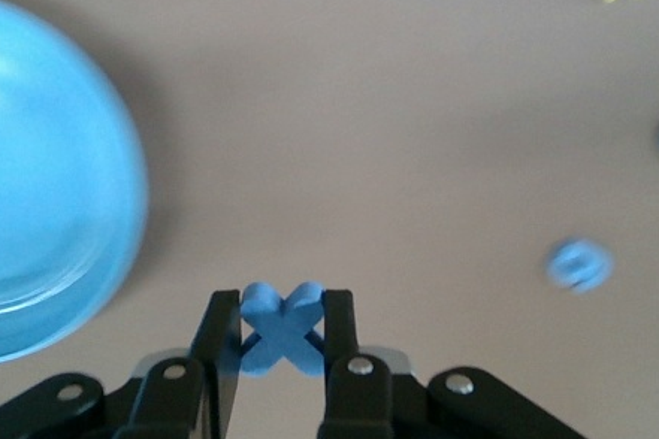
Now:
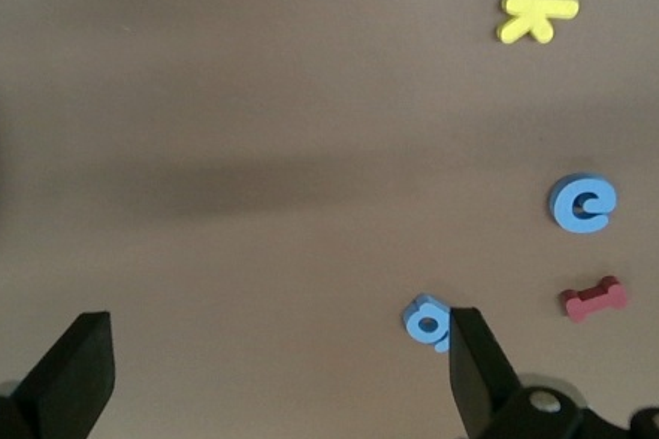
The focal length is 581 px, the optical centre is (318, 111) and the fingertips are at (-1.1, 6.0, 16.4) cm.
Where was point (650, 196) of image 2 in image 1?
out of view
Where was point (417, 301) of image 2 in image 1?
[561, 245]
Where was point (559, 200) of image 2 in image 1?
out of view
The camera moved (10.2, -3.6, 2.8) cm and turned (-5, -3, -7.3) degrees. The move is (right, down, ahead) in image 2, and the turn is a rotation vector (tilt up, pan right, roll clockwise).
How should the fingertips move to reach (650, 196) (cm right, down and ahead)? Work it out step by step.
Match in image 1: out of view, so can't triangulate
Depth ≈ 30.1 cm
Right of the camera ≈ 17.4 cm
Down from the camera ≈ 4.5 cm
From the fingertips = (right, down, depth) − fingertips = (17.4, 4.5, 30.1) − (-1.1, 6.0, 16.4) = (18.5, -1.5, 13.7) cm
Between the fingers? no
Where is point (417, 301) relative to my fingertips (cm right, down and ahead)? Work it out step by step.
Match in image 1: (561, 245)
Lens distortion: small
Corrected for the turn = (561, 245) rotated by (5, 3, 7.3) degrees = (577, 227)
Shift in x = 577 − 417 = 160 px
Pixels from centre = 577 − 318 = 259 px
Depth = (focal length × move right − pixels from centre × move ahead) / shift = (581 × 10.2 − 259 × 2.8) / 160 = (5926.2 − 725.2) / 160 = 5201 / 160 = 32.5 cm
Right of the camera = (x − centre x) × depth / focal length = (417 − 318) × 32.5 / 581 = 5.5 cm
Down from the camera = (y − centre y) × depth / focal length = (301 − 111) × 32.5 / 581 = 10.6 cm
From the fingertips = (right, down, depth) − fingertips = (5.5, 10.6, 32.5) − (-1.1, 6.0, 16.4) = (6.6, 4.6, 16.1) cm
Between the fingers? no
